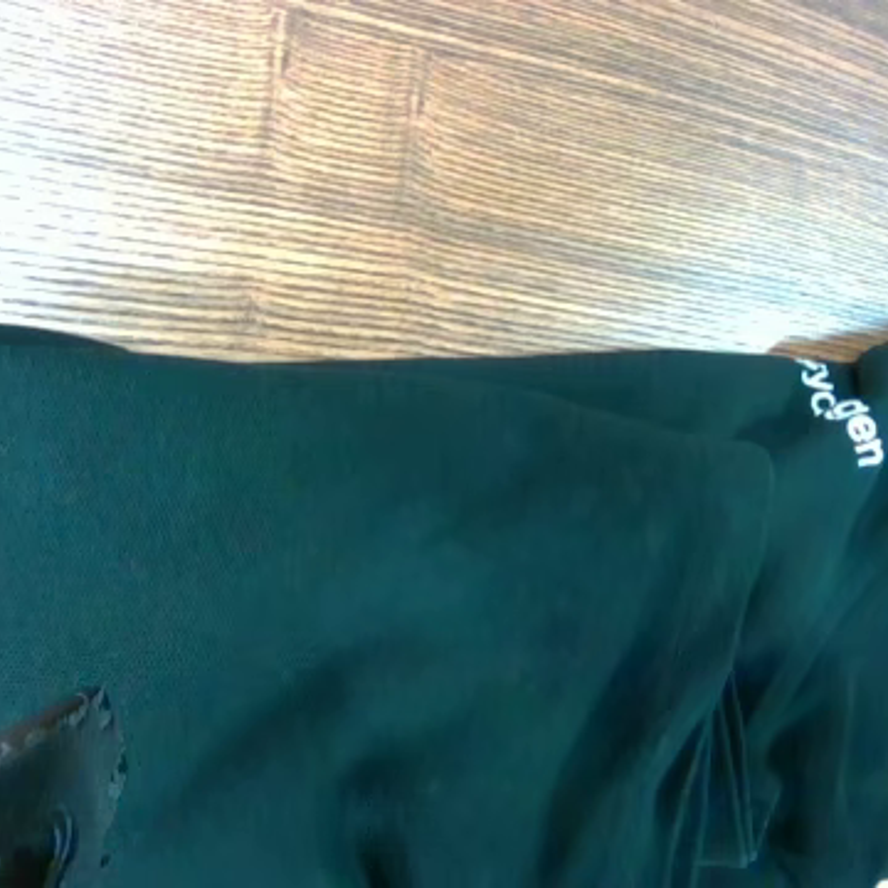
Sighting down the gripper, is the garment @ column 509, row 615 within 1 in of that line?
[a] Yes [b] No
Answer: b
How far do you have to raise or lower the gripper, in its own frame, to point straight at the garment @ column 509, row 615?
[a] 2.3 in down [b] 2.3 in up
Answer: a
